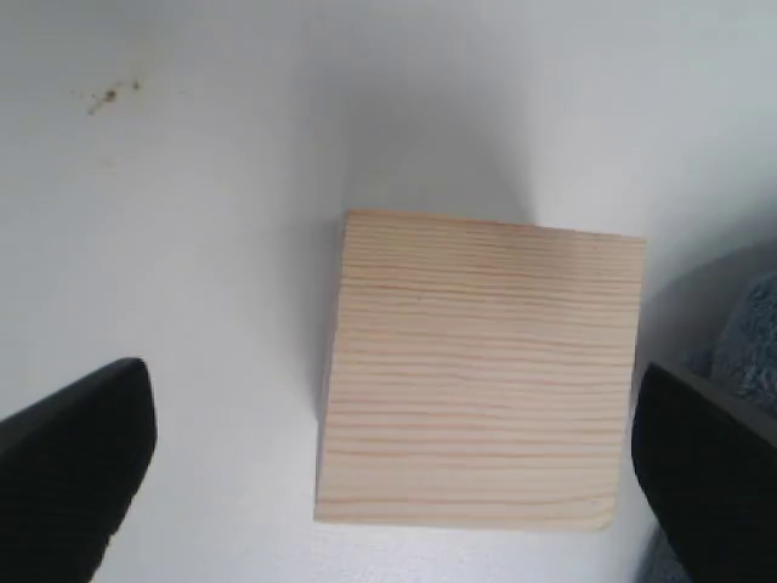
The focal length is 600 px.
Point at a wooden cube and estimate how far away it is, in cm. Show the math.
Location: (480, 377)
Edges: (462, 525), (494, 223)
Size in the image = √((494 - 462)² + (525 - 223)²) = 304 px
True size ≈ 7.5 cm
Depth = focal length · true size / size in the image = 600 · 7.5 / 304 = 14.8 cm
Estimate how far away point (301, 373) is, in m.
0.228
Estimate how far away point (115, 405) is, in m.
0.105
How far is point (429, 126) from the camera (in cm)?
23.0
